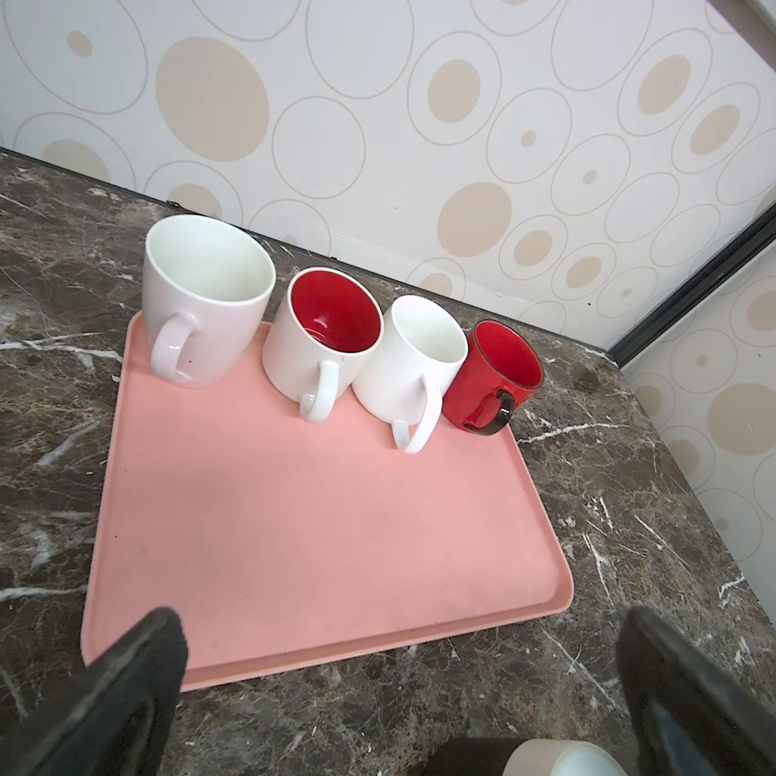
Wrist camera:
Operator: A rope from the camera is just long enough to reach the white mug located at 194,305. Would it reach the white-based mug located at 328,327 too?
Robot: No.
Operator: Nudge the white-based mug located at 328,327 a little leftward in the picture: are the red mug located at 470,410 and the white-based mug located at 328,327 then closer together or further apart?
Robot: Further apart.
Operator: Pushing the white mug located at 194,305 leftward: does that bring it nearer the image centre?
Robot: No.
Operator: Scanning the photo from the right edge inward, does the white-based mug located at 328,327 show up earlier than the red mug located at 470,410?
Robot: No.
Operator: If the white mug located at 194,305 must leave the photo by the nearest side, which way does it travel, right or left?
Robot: Left.
